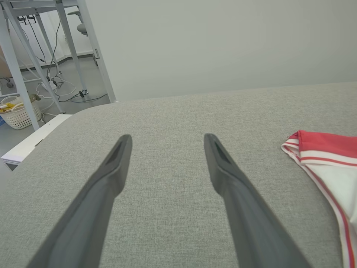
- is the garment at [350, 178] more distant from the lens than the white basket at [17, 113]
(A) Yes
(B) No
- B
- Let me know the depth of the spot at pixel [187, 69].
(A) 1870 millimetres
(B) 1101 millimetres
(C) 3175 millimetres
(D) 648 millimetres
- D
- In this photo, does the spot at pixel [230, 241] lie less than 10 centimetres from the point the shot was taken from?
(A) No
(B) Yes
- A
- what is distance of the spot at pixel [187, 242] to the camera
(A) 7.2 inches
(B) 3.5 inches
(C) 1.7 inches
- A
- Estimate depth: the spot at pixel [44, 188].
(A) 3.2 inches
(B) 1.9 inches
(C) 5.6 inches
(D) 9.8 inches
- D
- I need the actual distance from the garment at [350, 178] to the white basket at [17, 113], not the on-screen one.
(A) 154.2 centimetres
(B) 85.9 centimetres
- A
